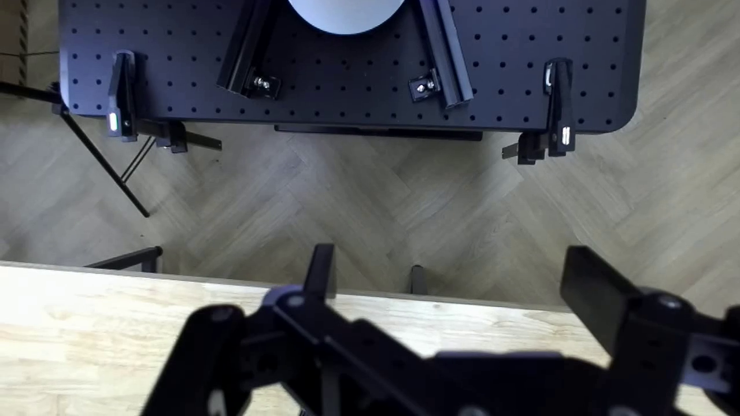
### Depth reading at the spot at pixel (335, 216)?
1. 129 centimetres 2. 40 centimetres 3. 72 centimetres
1. 129 centimetres

### How far back from the lens is the black perforated platform at (370, 75)?
1. 56 centimetres 2. 224 centimetres 3. 112 centimetres
1. 56 centimetres

### How far off is the spot at pixel (600, 154) from whoever took this picture?
1. 122 centimetres 2. 23 centimetres 3. 40 centimetres 4. 69 centimetres
1. 122 centimetres

### Which sits closer to the camera, the spot at pixel (270, 41) or the spot at pixel (34, 113), in this frame?
1. the spot at pixel (34, 113) 2. the spot at pixel (270, 41)
2. the spot at pixel (270, 41)

### Pick the farther one: the spot at pixel (58, 148) or the spot at pixel (227, 47).
1. the spot at pixel (58, 148) 2. the spot at pixel (227, 47)
1. the spot at pixel (58, 148)

### how far away is the spot at pixel (11, 48) from the camera in this shot
1. 249 centimetres 2. 124 centimetres
2. 124 centimetres

### Determine the distance from the spot at pixel (58, 148) to the black perforated platform at (370, 75).
1. 60 centimetres 2. 126 centimetres
2. 126 centimetres

